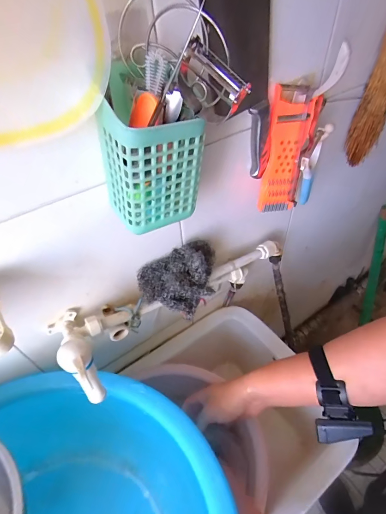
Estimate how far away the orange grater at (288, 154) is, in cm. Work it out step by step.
Edge pixels: (298, 87), (284, 210)
Physical size ≈ 17.7 cm
Size in pixels = √((298 − 284)² + (210 − 87)²) = 124 px
Focal length ≈ 310 px
Depth = focal length × physical size ÷ size in pixels = 310 × 17.7 ÷ 124 = 44.2 cm
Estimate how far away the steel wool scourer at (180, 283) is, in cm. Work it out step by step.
Edge pixels: (191, 240), (191, 319)
Physical size ≈ 11.3 cm
Size in pixels = 319 − 240 = 79 px
Depth = focal length × physical size ÷ size in pixels = 310 × 11.3 ÷ 79 = 44.3 cm
